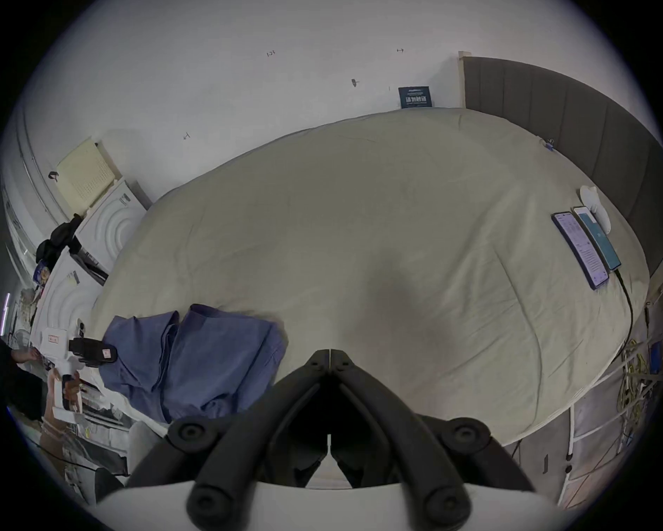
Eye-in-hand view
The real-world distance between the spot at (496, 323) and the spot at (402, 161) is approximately 38 centimetres.
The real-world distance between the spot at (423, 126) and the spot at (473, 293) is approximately 62 centimetres.
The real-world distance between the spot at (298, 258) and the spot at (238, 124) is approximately 100 centimetres.
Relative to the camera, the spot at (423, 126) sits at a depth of 52 centimetres.
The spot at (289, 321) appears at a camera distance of 24 centimetres.
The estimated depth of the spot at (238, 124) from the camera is 82 centimetres.
